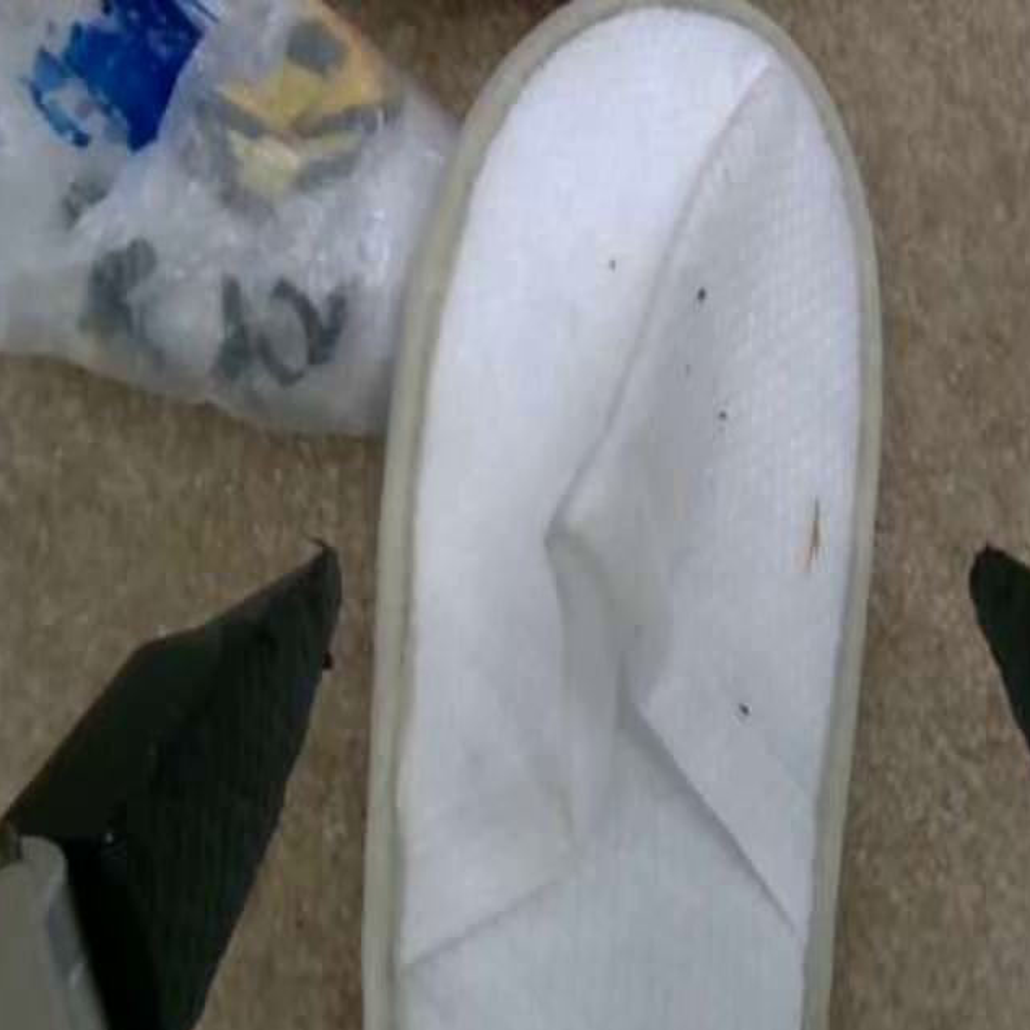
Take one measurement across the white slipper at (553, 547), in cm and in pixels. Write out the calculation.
True size: about 10.7 cm
Edges: (381, 539), (870, 563)
Size in the image = sqrt((870 - 381)^2 + (563 - 539)^2) = 490 px
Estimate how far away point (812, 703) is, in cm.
16.4
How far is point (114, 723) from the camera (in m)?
0.078
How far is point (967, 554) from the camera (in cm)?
18.9
